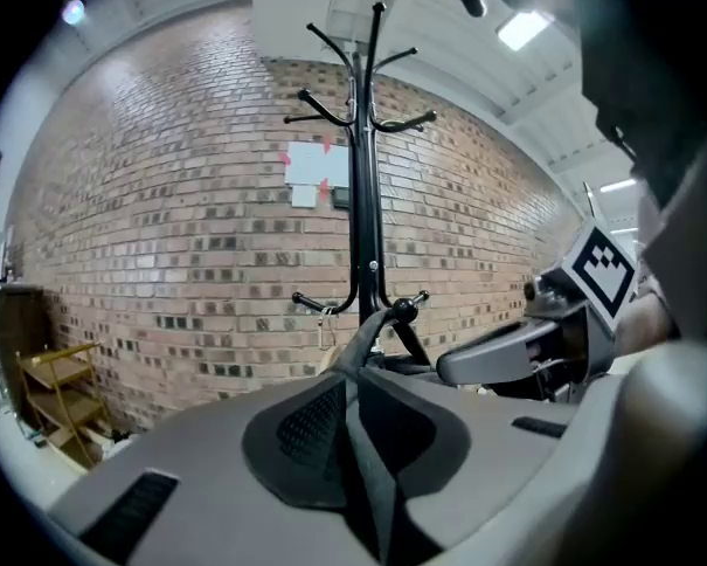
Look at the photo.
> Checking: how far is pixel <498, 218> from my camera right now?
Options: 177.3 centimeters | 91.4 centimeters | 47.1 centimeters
91.4 centimeters
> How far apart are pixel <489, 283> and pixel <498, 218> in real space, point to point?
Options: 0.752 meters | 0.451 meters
0.451 meters
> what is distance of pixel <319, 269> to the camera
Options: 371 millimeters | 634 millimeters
634 millimeters
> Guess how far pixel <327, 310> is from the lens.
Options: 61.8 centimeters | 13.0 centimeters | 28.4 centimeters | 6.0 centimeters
28.4 centimeters
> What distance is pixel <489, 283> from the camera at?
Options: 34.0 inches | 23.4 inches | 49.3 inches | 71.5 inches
34.0 inches
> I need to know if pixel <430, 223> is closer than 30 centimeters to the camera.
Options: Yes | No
No
